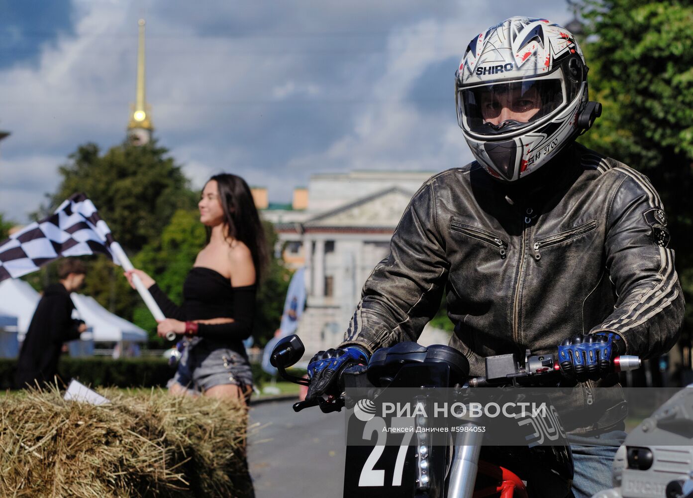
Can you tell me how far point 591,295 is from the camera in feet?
8.94

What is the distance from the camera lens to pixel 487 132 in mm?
2771

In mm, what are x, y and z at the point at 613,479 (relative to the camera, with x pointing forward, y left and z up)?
(1832, -537, -465)

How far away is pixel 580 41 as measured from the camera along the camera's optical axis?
869 inches

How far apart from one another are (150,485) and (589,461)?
7.83 ft

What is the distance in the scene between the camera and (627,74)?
16.7 m

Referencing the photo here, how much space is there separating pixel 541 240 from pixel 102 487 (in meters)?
2.33

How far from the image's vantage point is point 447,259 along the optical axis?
297cm

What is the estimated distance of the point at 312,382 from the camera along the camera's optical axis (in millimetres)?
2395

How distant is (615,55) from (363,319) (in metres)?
15.3

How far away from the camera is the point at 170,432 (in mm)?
4602

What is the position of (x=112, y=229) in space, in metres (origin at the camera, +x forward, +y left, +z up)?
(61.06, 15.70, 1.29)

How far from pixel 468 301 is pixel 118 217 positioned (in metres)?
63.8

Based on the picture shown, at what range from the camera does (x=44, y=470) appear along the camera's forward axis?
4.04 meters

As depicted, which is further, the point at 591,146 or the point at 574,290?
the point at 591,146

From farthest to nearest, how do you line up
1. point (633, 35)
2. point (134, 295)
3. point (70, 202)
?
1. point (134, 295)
2. point (633, 35)
3. point (70, 202)

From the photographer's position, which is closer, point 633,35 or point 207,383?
point 207,383

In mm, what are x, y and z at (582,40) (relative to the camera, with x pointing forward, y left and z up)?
(22109, -5735, 5063)

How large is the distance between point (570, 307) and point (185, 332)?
3334 millimetres

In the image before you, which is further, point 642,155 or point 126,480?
point 642,155

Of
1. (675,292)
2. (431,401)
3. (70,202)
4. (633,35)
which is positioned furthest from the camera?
(633,35)

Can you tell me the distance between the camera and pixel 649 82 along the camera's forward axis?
53.8 feet

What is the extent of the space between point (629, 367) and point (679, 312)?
1.50 feet
